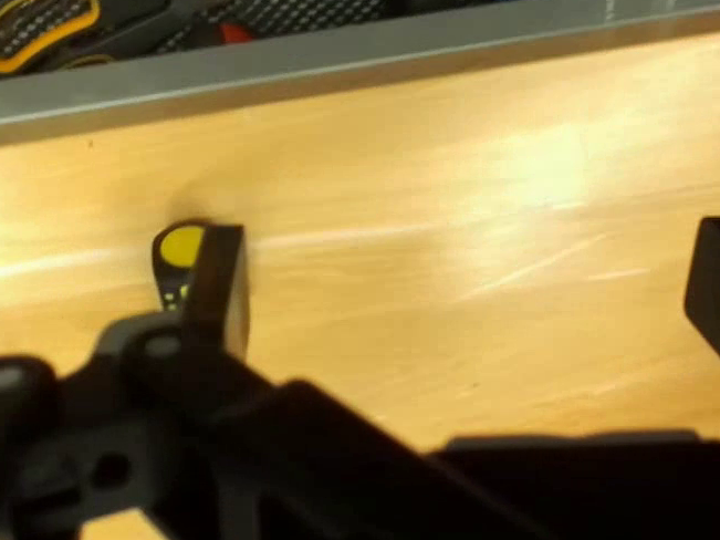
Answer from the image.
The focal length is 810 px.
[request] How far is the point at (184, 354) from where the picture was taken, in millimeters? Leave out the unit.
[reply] 111
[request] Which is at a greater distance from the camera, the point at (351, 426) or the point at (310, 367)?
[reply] point at (310, 367)
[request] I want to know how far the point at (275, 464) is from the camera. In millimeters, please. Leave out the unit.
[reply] 87
